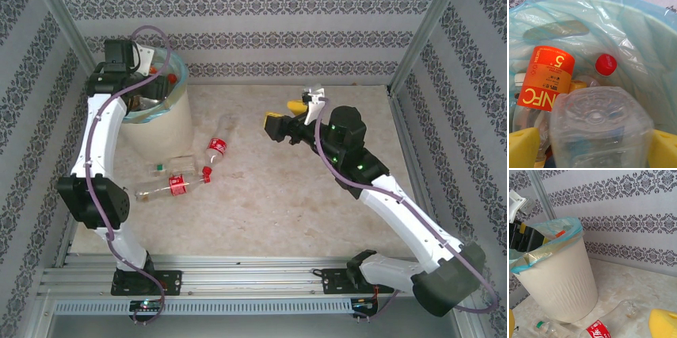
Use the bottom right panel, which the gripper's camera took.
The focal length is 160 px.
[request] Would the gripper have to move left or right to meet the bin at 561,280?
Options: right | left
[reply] left
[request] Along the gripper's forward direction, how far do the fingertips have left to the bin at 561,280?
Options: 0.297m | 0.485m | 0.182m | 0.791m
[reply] 0.297m
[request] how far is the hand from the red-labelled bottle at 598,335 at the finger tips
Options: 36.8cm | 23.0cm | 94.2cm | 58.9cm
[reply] 36.8cm
